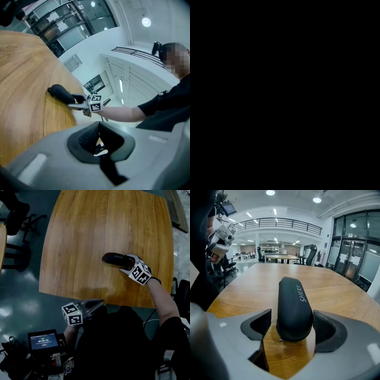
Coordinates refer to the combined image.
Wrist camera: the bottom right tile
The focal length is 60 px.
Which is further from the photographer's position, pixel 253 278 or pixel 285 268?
pixel 285 268

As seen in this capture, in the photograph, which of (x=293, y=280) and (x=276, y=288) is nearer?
(x=293, y=280)

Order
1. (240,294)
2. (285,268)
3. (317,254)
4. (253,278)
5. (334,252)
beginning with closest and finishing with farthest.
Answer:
(240,294)
(253,278)
(285,268)
(334,252)
(317,254)

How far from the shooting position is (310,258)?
4.451ft

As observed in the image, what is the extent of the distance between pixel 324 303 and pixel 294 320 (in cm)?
14.5

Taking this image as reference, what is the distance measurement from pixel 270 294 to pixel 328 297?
224 mm

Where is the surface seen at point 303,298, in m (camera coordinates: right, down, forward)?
(0.038, 0.027, 0.108)

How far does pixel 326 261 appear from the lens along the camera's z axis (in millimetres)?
3160

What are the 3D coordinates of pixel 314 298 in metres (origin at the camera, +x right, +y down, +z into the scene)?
(0.103, 0.050, 0.182)

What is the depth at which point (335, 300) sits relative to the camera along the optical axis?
0.169 meters

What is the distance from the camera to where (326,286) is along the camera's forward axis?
25.4cm

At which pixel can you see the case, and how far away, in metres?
[293, 301], 0.103 metres

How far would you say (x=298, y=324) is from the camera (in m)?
0.078

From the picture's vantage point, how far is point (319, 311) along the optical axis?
0.085m

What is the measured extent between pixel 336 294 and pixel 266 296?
0.305 meters

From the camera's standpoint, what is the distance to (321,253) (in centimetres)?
322.2

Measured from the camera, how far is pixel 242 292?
190 millimetres

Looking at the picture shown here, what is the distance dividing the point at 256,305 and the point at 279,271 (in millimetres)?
281
